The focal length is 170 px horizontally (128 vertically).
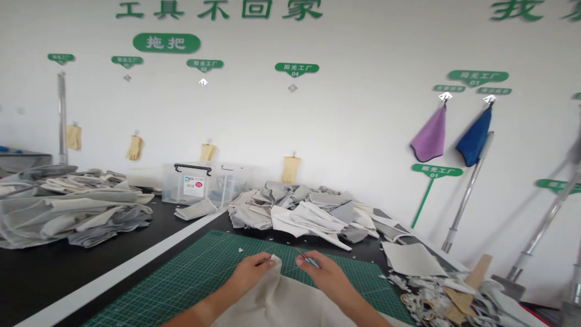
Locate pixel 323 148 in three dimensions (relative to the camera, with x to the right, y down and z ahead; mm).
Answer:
(240, -146, 1301)

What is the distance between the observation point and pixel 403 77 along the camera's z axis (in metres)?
1.244

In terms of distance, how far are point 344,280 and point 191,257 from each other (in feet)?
1.415

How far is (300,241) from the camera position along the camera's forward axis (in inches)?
25.17

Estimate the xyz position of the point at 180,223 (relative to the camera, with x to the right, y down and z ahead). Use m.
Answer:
(-0.525, 0.380, 0.737)

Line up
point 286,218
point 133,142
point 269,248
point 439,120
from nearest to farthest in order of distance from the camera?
1. point 269,248
2. point 286,218
3. point 439,120
4. point 133,142

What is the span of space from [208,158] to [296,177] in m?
0.833

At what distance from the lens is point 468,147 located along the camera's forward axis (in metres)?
1.265

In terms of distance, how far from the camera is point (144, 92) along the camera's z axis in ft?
5.036

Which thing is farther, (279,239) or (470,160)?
(470,160)

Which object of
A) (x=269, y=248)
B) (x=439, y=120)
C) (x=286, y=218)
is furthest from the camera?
(x=439, y=120)

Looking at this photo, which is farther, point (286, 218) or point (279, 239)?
point (286, 218)

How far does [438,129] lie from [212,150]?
174.4 centimetres

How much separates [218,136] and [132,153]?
1.128 m

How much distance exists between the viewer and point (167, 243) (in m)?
0.498

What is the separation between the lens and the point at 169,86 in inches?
58.06

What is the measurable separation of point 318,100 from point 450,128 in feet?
2.998

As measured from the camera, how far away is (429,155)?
127.8cm

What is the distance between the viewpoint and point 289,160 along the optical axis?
1377mm

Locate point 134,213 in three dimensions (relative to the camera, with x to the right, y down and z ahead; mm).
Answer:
(-637, 271, 619)

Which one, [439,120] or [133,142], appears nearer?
[439,120]

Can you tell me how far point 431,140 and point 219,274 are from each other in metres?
1.559

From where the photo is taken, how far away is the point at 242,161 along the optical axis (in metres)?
1.471
